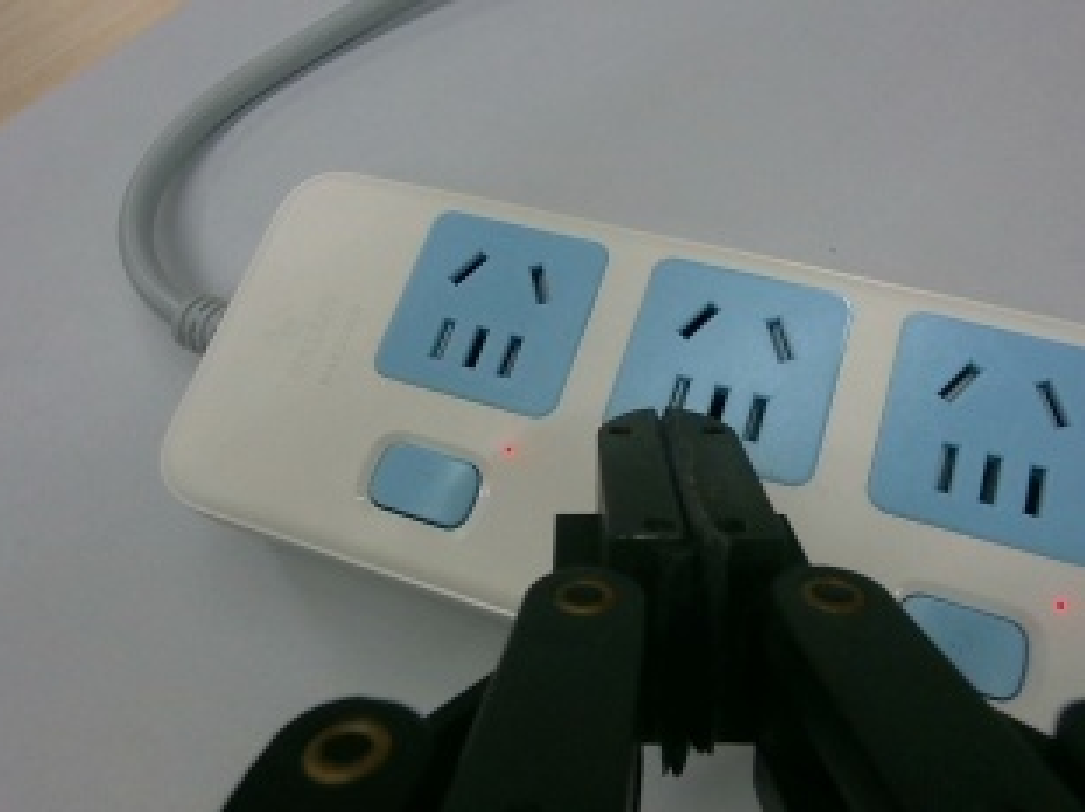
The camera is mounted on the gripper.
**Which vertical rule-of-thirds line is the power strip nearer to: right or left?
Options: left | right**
right

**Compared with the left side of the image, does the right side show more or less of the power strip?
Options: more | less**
more

